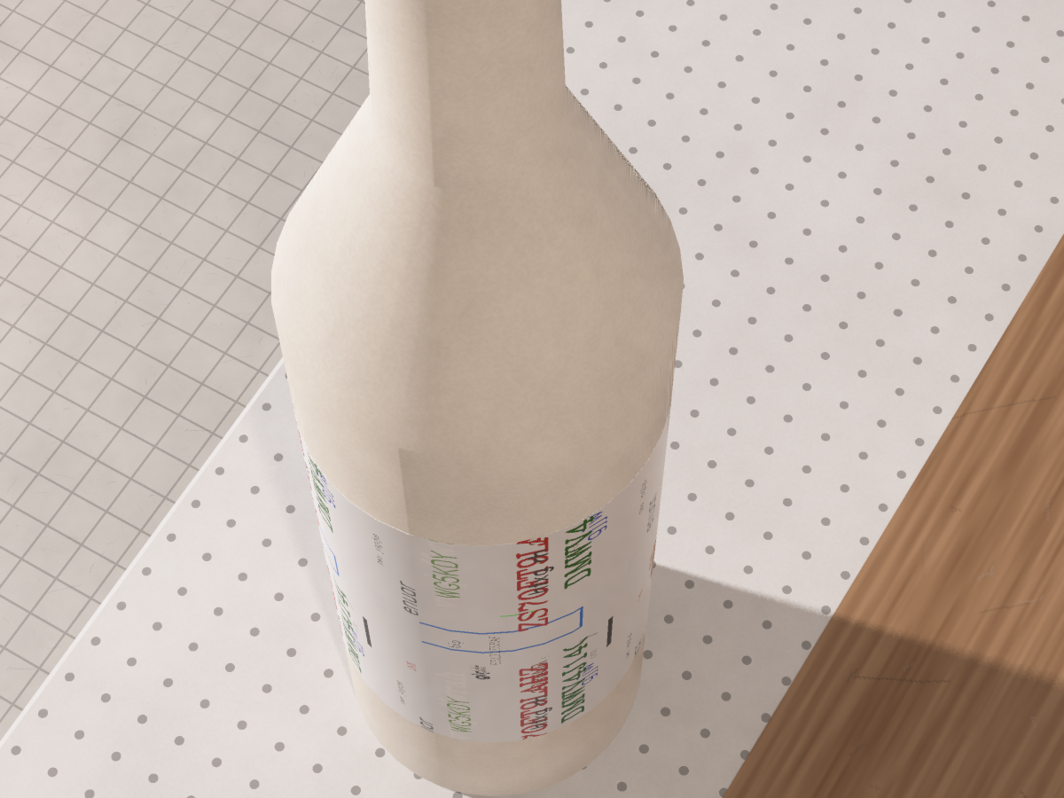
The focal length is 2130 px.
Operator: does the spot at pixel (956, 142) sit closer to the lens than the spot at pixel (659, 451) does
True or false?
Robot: False
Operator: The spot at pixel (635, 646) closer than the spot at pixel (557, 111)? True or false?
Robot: False
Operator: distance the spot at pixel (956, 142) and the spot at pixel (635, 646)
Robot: Approximately 0.212 metres
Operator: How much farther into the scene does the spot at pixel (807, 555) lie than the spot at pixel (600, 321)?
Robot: Approximately 0.202 metres
